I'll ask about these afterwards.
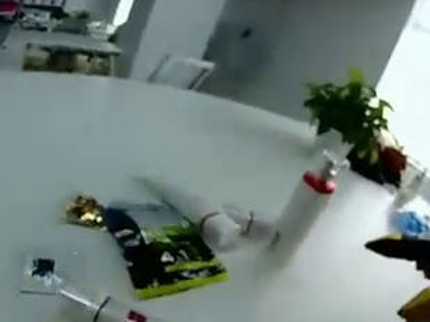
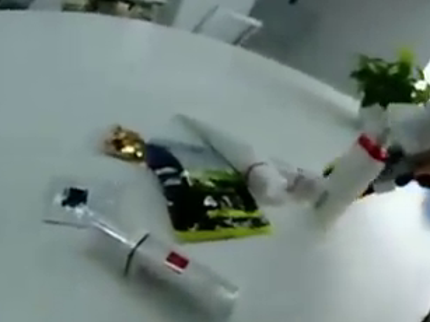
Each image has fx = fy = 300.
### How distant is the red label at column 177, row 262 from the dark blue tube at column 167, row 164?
It comes to 14.9 cm.

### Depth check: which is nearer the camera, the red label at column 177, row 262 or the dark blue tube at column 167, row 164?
It's the red label.

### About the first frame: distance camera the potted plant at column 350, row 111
Looks like 101.9 cm.

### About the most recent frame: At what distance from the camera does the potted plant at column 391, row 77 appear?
Approximately 92.8 cm.

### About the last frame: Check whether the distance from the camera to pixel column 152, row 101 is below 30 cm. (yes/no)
no

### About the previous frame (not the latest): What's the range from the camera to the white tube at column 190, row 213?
Looks like 38.8 cm.

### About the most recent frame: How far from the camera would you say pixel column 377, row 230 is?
Pixel column 377, row 230 sits about 44.6 cm away.

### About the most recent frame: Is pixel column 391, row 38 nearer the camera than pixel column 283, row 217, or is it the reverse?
The closer one is pixel column 283, row 217.

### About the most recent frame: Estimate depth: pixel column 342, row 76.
It's 254.6 cm away.

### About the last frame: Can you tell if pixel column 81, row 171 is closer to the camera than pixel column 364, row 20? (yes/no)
yes

